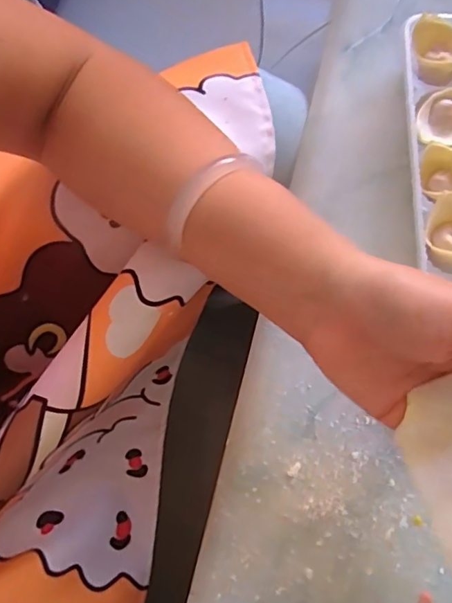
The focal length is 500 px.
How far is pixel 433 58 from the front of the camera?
12.27 inches

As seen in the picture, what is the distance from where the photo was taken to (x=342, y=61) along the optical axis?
1.118 ft

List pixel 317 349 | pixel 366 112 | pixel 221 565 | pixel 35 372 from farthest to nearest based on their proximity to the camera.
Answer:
pixel 35 372 > pixel 366 112 > pixel 221 565 > pixel 317 349

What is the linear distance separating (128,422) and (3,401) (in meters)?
0.103

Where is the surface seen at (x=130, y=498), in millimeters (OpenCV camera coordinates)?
(-85, 178, 477)

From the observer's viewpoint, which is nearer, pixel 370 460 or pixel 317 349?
pixel 317 349

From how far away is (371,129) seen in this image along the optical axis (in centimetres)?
32.7

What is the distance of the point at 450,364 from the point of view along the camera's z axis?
0.234 metres

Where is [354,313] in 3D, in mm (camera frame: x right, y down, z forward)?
(59, 5, 224)

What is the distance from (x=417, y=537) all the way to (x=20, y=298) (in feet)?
1.050

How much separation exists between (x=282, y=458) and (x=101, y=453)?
0.215m

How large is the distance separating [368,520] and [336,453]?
4.1 centimetres

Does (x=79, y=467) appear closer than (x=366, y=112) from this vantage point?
No

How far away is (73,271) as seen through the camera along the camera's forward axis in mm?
378

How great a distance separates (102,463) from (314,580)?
9.21 inches

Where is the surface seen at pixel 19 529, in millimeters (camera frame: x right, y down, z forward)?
(-168, 185, 438)

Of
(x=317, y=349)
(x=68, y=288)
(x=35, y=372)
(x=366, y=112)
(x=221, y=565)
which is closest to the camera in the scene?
(x=317, y=349)

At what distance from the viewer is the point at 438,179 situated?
305 millimetres

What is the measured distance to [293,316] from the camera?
0.805 feet

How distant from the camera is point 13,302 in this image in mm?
397

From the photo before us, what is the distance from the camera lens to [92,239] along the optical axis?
36.2cm

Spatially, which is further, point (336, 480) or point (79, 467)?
point (79, 467)

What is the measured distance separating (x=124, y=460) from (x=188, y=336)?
14.1 cm
